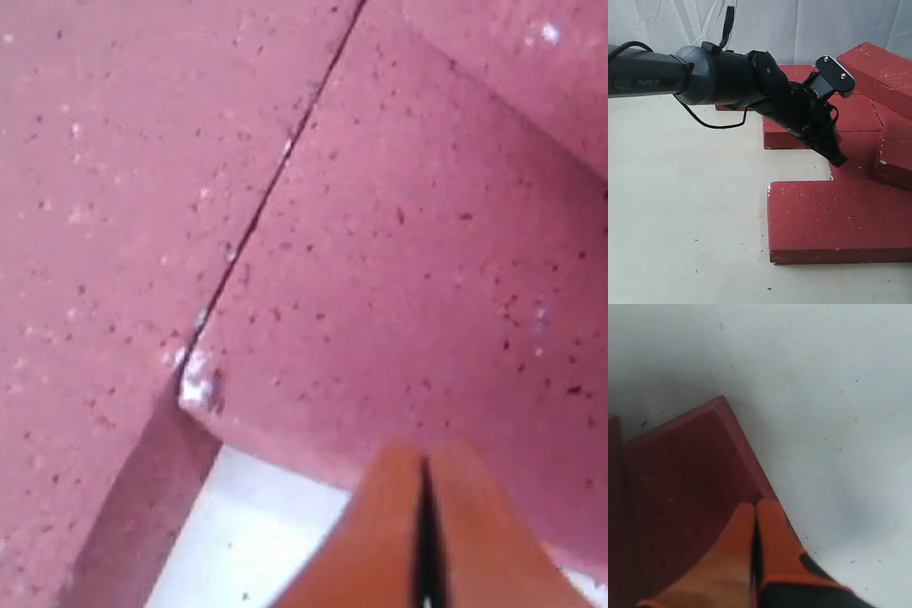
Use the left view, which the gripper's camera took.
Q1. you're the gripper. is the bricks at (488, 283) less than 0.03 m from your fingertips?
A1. no

